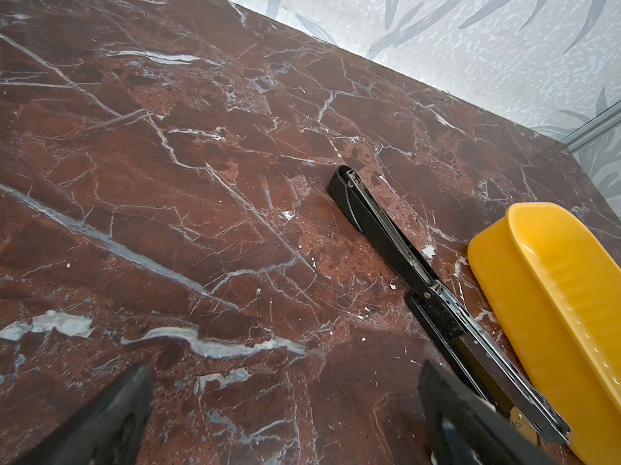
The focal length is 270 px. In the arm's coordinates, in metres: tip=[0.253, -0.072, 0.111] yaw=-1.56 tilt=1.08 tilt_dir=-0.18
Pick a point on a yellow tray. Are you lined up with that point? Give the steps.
Yellow tray: pixel (539, 252)
Going straight down, the gripper lands at: (225, 395)
Offset right in the image ~ 0.401 m
Offset up in the image ~ 0.158 m
Image right, in the arm's axes = (cos(yaw), sin(yaw)) = (cos(-1.56), sin(-1.56)) = (0.011, -1.000)
Image up, in the arm's axes = (-sin(yaw), cos(yaw)) = (1.000, 0.011)
Move = offset right * image right + offset up * image up = 0.401 * (0.011, -1.000) + 0.158 * (1.000, 0.011) = (0.162, -0.399) m
Target = tip + move = (0.253, -0.072) + (0.162, -0.399) = (0.415, -0.471) m
Distance to move = sqrt(0.162**2 + (-0.399)**2) = 0.431 m
Lined up (within 0.02 m)? 0.431 >= 0.02, so no
